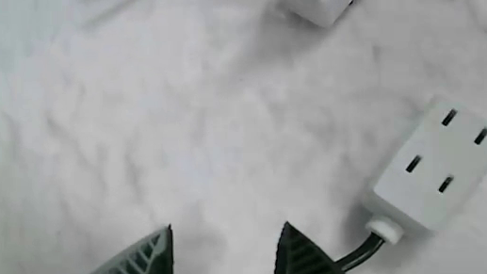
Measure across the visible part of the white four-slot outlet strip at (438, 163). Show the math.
Actual span ≈ 4.7 cm
Edges: (395, 221), (476, 114)
Span in the image = √((476 - 395)² + (221 - 114)²) = 134 px
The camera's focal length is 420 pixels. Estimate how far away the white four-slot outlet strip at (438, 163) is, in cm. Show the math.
Distance from the camera = focal length · actual span / span in the image = 420 · 4.7 / 134 = 14.7 cm
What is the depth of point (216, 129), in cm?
18.9
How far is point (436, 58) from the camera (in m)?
0.175
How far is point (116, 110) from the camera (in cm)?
20.3
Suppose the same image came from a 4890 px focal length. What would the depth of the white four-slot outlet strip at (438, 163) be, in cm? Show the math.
Distance from the camera = focal length · actual span / span in the image = 4890 · 4.7 / 134 = 171.5 cm
